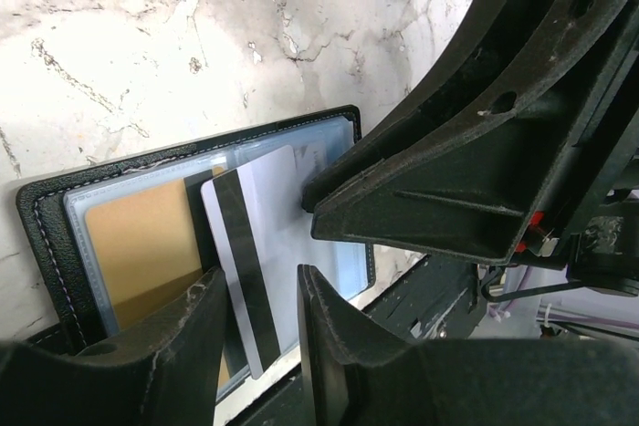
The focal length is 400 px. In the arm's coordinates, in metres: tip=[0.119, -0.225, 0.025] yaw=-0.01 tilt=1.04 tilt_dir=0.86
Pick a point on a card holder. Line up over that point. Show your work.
Card holder: pixel (41, 195)
Where the gripper would land: (239, 267)
Offset right in the picture ≈ -0.067 m
Offset up in the picture ≈ 0.032 m
Picture right, in the arm's axes = (cos(yaw), sin(yaw)) = (cos(-0.01), sin(-0.01)) = (1.000, -0.010)
Picture up, in the arm's axes = (-sin(yaw), cos(yaw)) = (0.010, 1.000)
Move = offset right × picture right + offset up × picture up = -0.067 × (1.000, -0.010) + 0.032 × (0.010, 1.000) = (-0.067, 0.033) m
New position = tip + move = (0.119, -0.225) + (-0.067, 0.033) = (0.052, -0.192) m
Length of the move = √((-0.067)² + 0.033²) = 0.075 m
Lined up already (within 0.02 m)? 0.075 ≥ 0.02, so no
